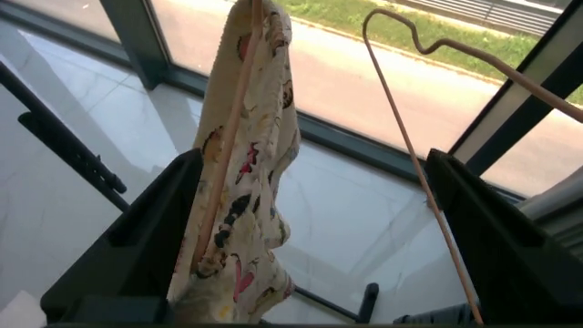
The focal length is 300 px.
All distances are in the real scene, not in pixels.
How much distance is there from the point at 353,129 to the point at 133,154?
0.959m

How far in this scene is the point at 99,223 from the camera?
1.185 meters

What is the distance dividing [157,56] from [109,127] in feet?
1.274

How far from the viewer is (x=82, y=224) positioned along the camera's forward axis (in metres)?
1.187

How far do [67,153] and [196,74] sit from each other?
917 millimetres

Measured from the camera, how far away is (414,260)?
1.046m

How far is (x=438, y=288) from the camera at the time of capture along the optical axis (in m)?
1.004

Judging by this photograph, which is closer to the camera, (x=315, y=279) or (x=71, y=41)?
(x=315, y=279)

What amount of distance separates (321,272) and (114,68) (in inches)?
54.92

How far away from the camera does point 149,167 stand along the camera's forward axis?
4.118ft

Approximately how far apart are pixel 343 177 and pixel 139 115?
0.967 m

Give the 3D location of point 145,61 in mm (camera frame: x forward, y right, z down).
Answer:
(1288, -640, -457)

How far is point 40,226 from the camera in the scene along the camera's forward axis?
1198 millimetres

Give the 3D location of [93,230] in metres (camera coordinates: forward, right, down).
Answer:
(1.178, -0.797, 0.263)

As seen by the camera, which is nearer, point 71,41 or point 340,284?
point 340,284

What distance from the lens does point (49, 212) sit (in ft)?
3.978

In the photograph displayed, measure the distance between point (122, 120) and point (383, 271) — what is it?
1.284 m

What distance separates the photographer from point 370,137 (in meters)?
1.227

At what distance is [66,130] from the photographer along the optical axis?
21.57 inches

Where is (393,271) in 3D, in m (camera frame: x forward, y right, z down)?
(1.036, 0.366, 0.374)
